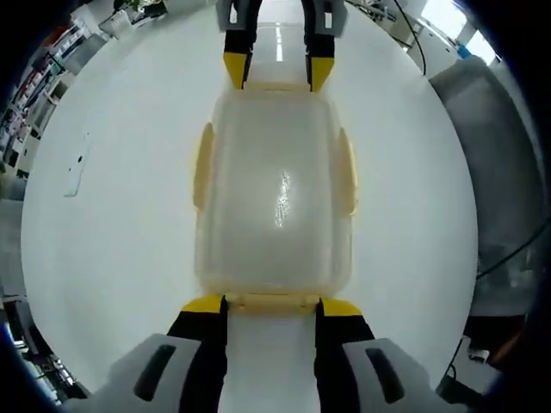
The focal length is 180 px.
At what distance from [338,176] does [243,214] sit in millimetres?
81

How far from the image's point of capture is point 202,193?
13.5 centimetres

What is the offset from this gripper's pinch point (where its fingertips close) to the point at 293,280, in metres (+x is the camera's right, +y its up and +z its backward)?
(0.018, 0.002, -0.001)

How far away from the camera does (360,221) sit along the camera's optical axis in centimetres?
13.3

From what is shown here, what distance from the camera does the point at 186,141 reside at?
0.472 feet

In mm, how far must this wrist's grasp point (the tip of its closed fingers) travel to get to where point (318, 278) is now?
37

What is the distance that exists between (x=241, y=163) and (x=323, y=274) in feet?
0.35

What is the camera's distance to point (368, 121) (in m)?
0.15

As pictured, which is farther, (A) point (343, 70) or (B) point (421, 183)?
(A) point (343, 70)

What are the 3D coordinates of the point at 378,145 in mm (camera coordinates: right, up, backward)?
(102, 65, -145)

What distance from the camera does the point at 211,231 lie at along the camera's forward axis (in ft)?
0.43

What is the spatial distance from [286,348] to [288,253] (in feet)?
0.26

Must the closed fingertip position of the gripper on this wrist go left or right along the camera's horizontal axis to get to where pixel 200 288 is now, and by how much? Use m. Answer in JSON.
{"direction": "left", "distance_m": 0.053}

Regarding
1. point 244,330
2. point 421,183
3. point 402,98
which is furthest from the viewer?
point 402,98

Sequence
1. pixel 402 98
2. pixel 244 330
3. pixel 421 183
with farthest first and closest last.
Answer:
pixel 402 98 → pixel 421 183 → pixel 244 330

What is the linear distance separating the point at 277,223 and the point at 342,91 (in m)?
0.16

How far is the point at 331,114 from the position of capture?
0.491 ft

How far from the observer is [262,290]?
12.3cm

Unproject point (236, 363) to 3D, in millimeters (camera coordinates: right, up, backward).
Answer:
(-30, -127, -113)

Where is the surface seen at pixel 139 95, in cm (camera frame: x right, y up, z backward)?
(-18.1, 16.2, -15.9)

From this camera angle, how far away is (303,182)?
0.14 metres

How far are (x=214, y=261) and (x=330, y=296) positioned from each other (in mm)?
91

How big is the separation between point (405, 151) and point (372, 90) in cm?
8.7

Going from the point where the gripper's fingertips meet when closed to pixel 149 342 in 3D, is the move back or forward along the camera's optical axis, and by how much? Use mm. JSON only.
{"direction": "back", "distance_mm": 78}

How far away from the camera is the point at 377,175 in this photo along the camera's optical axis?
14.0cm

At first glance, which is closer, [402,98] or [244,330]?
[244,330]
